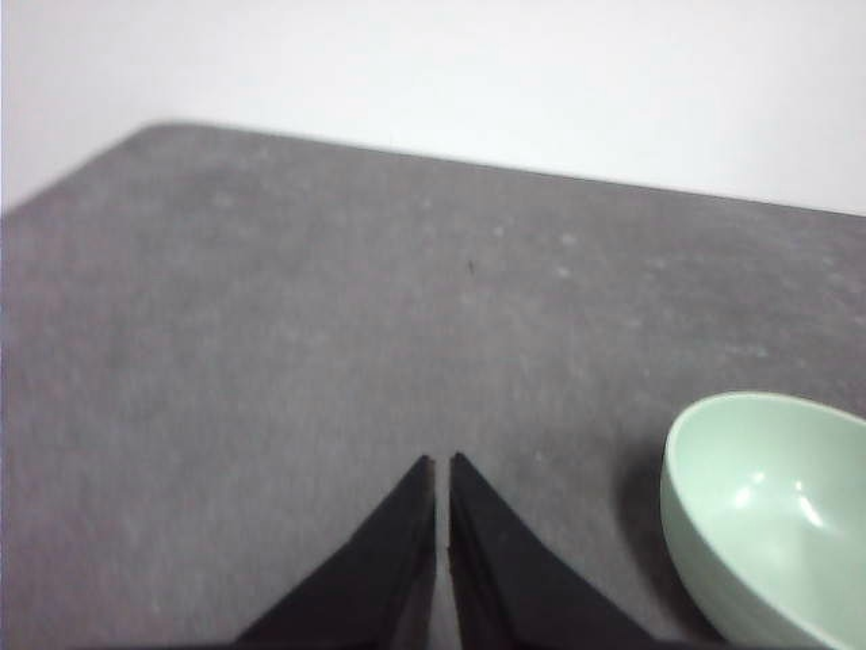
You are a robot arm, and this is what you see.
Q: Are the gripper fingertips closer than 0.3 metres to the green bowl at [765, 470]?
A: yes
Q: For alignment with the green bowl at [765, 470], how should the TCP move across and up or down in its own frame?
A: 0.149 metres right; 0.093 metres down
